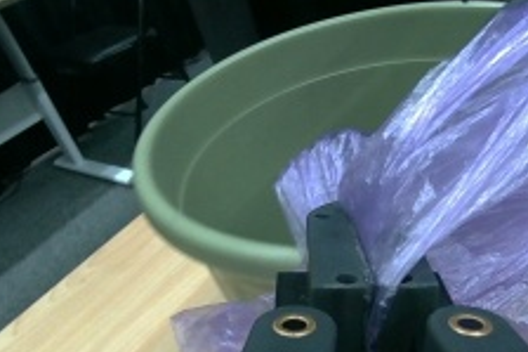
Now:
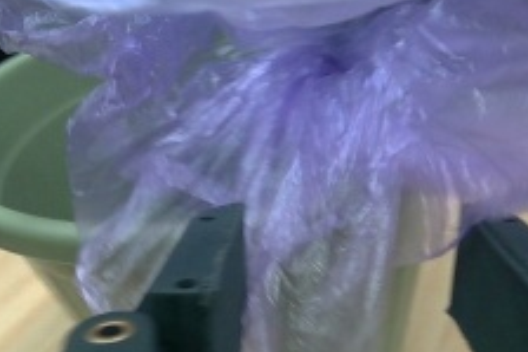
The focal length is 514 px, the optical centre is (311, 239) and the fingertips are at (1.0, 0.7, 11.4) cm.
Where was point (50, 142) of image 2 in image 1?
[218, 153]
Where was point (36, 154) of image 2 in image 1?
[207, 165]
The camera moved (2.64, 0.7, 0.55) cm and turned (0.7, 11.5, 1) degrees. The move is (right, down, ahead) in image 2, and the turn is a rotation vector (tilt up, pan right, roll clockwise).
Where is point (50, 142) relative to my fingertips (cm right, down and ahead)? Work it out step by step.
In image 1: (218, 153)
Lens distortion: small
With the camera's turn undone = (218, 153) rotated by (-0.7, -11.5, -1) degrees = (105, 157)
Parallax in x = 105 - 50 = 55 px
Pixels from centre = 105 - 311 = -206 px
Depth = (focal length · move right - pixels from centre · move ahead) / parallax = (514 · 2.64 - (-206) · 0.55) / 55 = (1356.96 - (-113.3)) / 55 = 1470.26 / 55 = 26.7 cm
Right of the camera = (x - centre x) · depth / focal length = (50 - 311) · 26.7 / 514 = -13.6 cm
Down from the camera = (y - centre y) · depth / focal length = (142 - 239) · 26.7 / 514 = -5.0 cm
From the fingertips = (right, down, depth) - fingertips = (-13.6, -5.0, 26.7) - (1.0, 0.7, 11.4) = (-14.6, -5.7, 15.3) cm
Between the fingers? no
